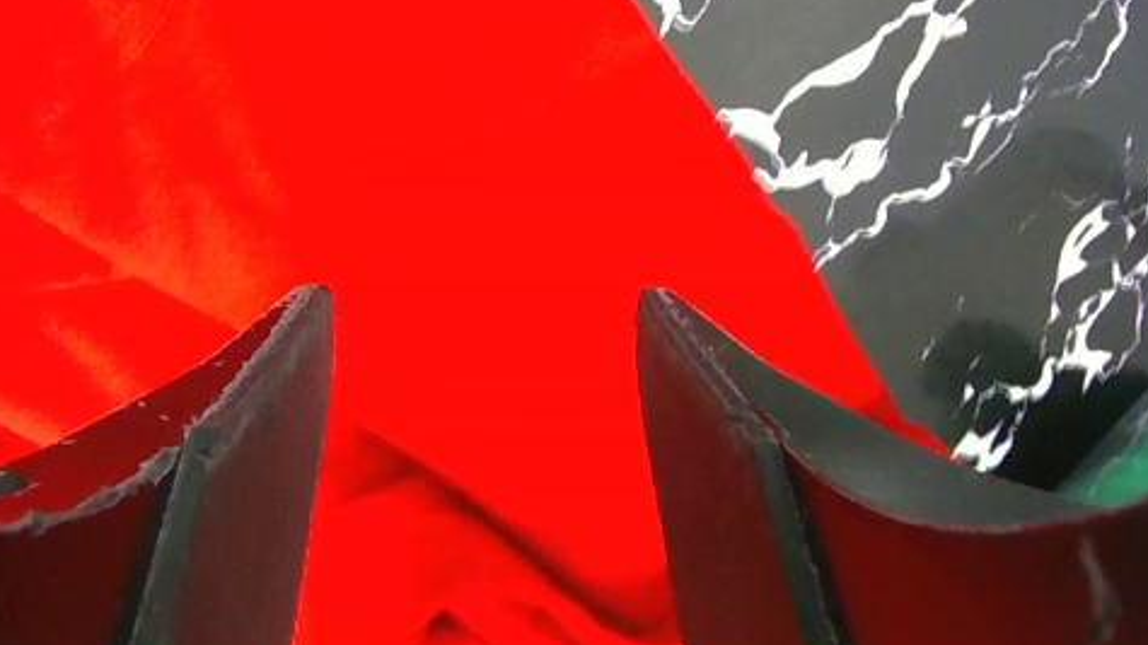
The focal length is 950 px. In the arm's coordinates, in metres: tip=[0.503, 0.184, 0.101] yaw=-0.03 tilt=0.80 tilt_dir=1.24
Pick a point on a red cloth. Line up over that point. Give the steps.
Red cloth: at (126, 30)
Going straight down, the gripper lands at: (389, 233)
Error right in the picture ~ -0.055 m
Error up in the picture ~ 0.047 m
Picture right, in the arm's axes = (cos(yaw), sin(yaw)) = (cos(-0.03), sin(-0.03)) = (1.000, -0.030)
Picture up, in the arm's axes = (-sin(yaw), cos(yaw)) = (0.030, 1.000)
Move = error right * picture right + error up * picture up = -0.055 * (1.000, -0.030) + 0.047 * (0.030, 1.000) = (-0.054, 0.049) m
New position = tip + move = (0.503, 0.184) + (-0.054, 0.049) = (0.449, 0.233) m
Length of the move = sqrt((-0.054)**2 + 0.049**2) = 0.073 m
Lined up to begin with (within 0.02 m)? 0.073 >= 0.02, so no
